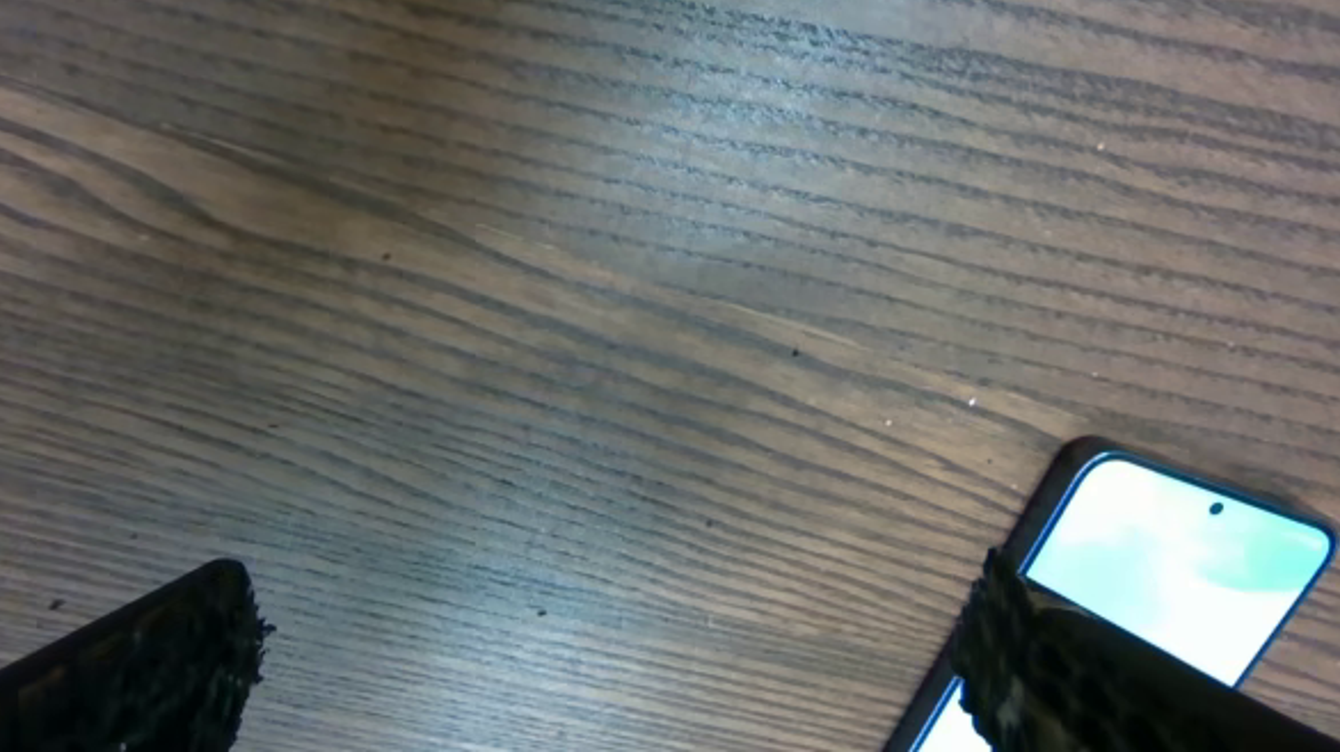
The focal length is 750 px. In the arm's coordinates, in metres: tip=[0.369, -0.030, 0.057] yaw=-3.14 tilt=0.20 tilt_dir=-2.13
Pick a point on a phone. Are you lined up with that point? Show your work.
Phone: at (1178, 556)
Spot straight below the gripper: (585, 414)
Gap right in the image ≈ 0.141 m
Gap up in the image ≈ -0.037 m
Image right, in the arm's axes = (cos(yaw), sin(yaw)) = (cos(-3.14), sin(-3.14)) = (-1.000, -0.002)
Image up, in the arm's axes = (-sin(yaw), cos(yaw)) = (0.002, -1.000)
Move = gap right × image right + gap up × image up = 0.141 × (-1.000, -0.002) + (-0.037) × (0.002, -1.000) = (-0.141, 0.037) m
Goal = tip + move = (0.369, -0.030) + (-0.141, 0.037) = (0.228, 0.007) m
Distance to move = √((-0.141)² + 0.037²) = 0.146 m
Lined up (within 0.02 m)? 0.146 ≥ 0.02, so no
